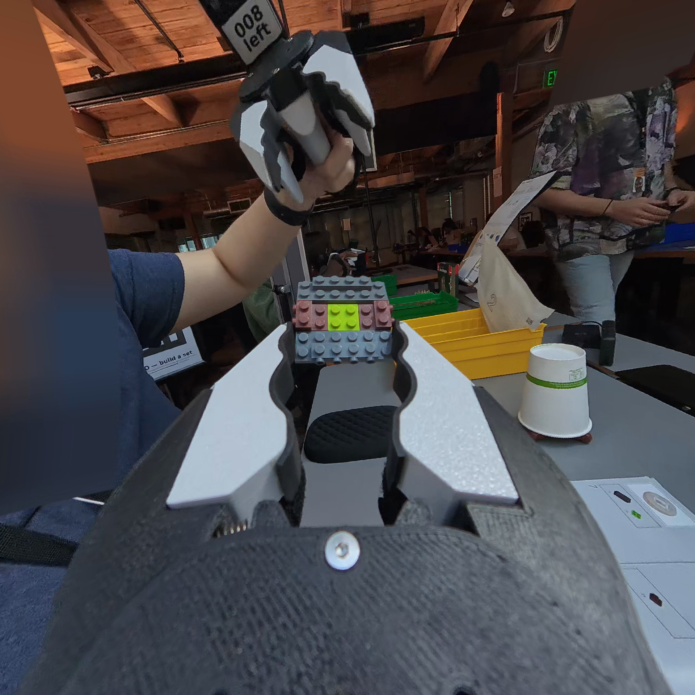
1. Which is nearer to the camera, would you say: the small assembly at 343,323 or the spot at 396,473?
The spot at 396,473.
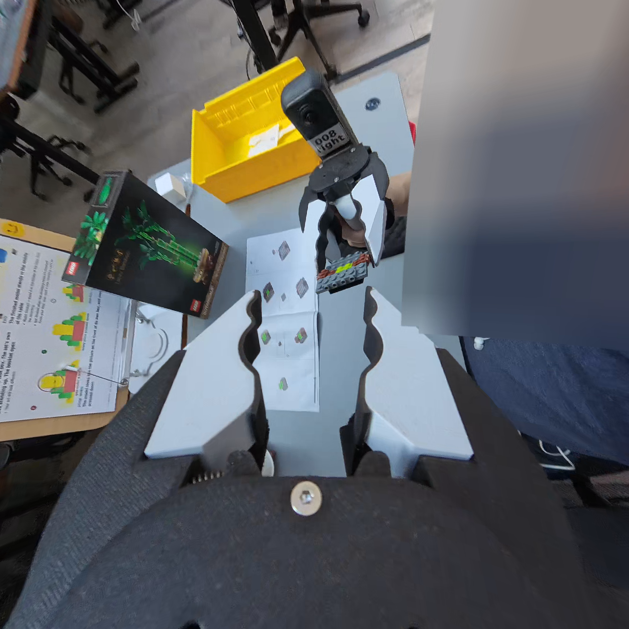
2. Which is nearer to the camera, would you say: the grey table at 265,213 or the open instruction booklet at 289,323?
The open instruction booklet.
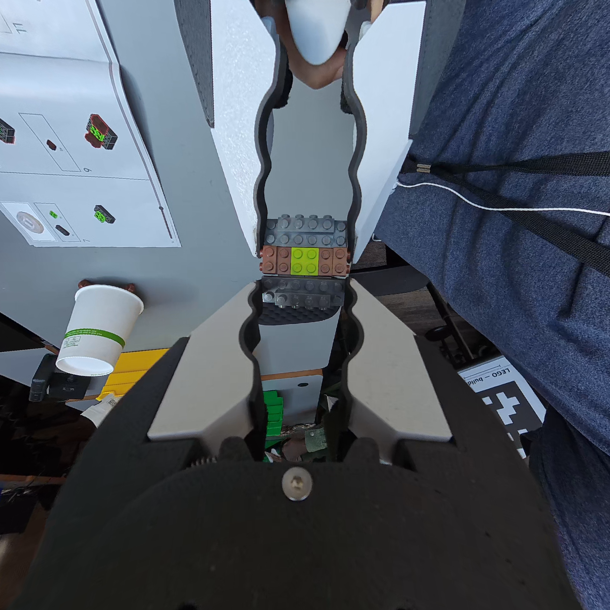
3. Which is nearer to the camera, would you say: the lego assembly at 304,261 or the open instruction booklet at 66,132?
The lego assembly.
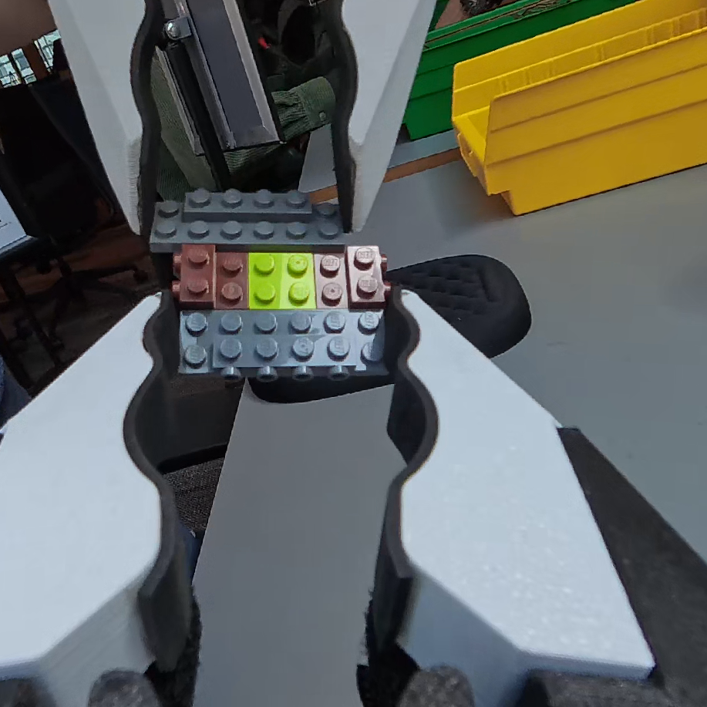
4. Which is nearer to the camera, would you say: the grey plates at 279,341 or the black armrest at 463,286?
The grey plates.
